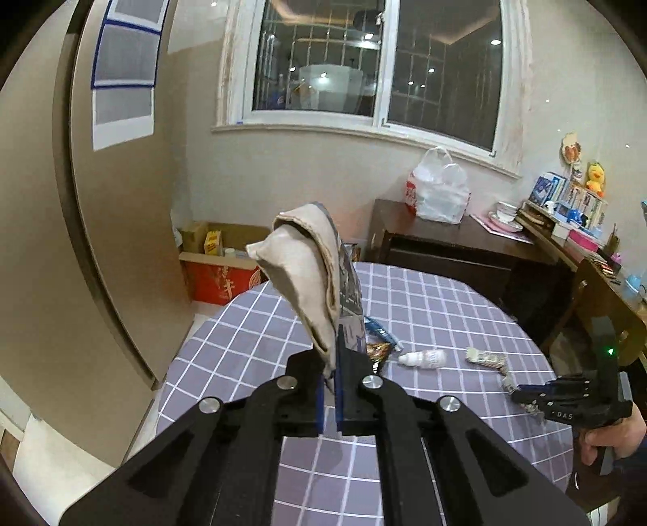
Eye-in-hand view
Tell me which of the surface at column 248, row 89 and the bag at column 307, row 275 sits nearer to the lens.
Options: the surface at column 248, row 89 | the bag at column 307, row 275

the bag at column 307, row 275

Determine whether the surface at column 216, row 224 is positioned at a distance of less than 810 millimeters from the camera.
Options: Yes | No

No

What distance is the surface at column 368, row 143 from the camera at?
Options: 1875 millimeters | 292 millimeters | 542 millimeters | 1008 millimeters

1008 millimeters

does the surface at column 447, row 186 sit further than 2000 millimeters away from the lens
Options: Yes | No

No

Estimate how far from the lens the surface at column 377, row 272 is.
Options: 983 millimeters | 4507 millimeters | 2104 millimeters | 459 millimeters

459 millimeters

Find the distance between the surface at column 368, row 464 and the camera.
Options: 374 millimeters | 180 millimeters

180 millimeters

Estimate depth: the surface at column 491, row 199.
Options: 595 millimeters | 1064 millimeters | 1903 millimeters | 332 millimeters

1064 millimeters

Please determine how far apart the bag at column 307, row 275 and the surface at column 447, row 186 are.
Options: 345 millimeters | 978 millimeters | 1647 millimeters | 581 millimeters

978 millimeters

